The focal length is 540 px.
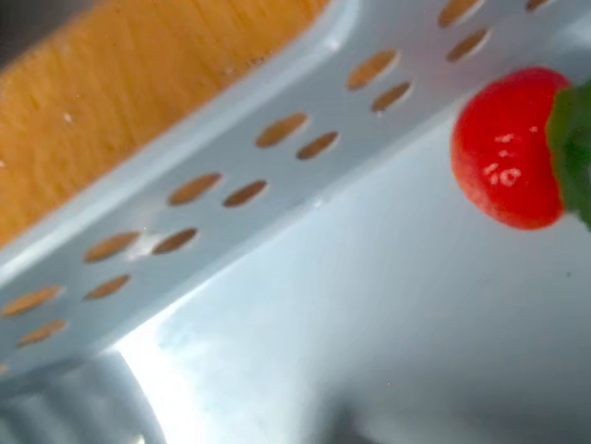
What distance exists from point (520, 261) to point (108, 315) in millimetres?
80

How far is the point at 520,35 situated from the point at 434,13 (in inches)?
1.13

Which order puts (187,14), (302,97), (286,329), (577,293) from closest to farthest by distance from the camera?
(302,97), (577,293), (286,329), (187,14)

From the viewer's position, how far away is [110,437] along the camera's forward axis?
5.08 inches

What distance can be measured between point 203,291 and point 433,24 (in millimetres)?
75

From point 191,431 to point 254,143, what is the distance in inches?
2.76

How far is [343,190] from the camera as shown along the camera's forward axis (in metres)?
0.113

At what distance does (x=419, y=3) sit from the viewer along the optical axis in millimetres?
66

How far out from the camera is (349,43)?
2.61 inches

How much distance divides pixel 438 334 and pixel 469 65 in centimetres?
4.9

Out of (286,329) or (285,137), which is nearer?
(285,137)

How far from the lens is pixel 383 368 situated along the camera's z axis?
0.109 metres

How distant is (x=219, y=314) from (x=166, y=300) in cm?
1.2

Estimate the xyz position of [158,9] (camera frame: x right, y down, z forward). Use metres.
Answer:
(-0.034, -0.051, 0.145)

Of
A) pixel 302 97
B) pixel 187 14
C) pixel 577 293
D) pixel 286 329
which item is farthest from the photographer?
pixel 187 14

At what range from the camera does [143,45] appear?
145 millimetres

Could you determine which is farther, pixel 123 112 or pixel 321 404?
pixel 123 112

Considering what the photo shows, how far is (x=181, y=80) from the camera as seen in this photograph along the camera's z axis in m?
0.140

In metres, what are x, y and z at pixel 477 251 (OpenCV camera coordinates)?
(0.037, 0.006, 0.103)

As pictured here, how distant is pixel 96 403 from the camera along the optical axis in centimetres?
13.0

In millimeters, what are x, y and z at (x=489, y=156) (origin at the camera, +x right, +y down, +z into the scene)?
(33, -11, 87)

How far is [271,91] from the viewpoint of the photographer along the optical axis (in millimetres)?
69

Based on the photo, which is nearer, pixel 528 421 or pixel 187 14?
pixel 528 421
